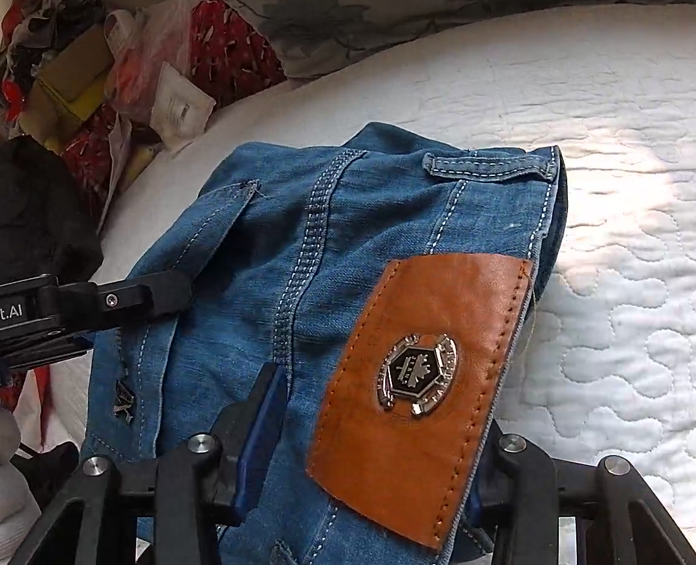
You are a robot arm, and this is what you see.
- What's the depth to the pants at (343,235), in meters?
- 0.144 m
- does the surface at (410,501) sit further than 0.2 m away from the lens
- nope
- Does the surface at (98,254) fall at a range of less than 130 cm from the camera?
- yep
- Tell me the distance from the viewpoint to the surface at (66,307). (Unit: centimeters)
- 10.7 cm
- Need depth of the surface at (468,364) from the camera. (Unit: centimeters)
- 8.6 cm
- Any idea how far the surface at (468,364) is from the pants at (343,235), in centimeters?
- 7.6 cm
